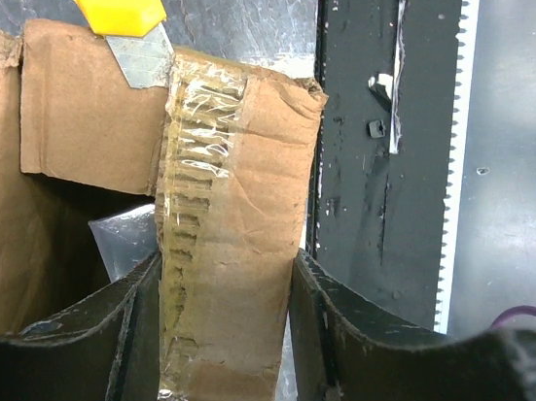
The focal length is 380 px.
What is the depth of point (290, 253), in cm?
13.0
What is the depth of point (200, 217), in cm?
12.5
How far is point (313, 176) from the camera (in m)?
0.341
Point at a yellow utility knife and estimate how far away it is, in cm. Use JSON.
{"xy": [121, 4], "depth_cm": 12.9}
